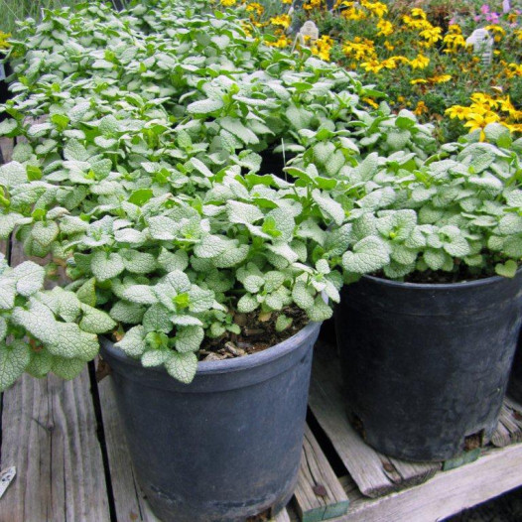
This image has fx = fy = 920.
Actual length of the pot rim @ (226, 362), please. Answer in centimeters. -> ~16.5 cm.
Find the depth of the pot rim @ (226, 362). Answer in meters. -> ~0.692 m.
